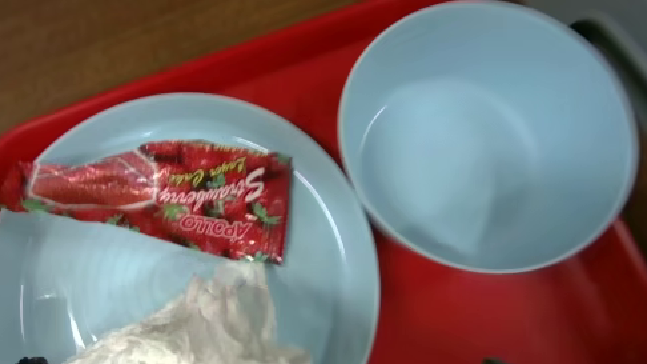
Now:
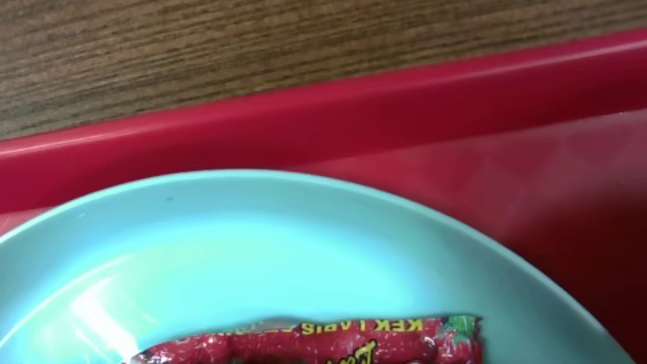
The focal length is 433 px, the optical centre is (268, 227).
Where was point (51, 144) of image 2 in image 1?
[72, 109]
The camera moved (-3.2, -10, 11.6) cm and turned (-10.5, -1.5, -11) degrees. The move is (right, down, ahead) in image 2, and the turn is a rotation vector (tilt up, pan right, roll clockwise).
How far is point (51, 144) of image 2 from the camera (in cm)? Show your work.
In image 1: (72, 109)
Lens distortion: small
Corrected for the turn = (72, 109) rotated by (10.5, 1.5, 11) degrees = (106, -17)
Shift in y = -17 - 144 = -161 px
Pixels from centre = -17 - 227 = -244 px
Depth = (focal length * move down - pixels from centre * move ahead) / shift = (433 * (-10) - (-244) * 11.6) / (-161) = (-4330 - (-2830.4)) / (-161) = -1499.6 / (-161) = 9.3 cm
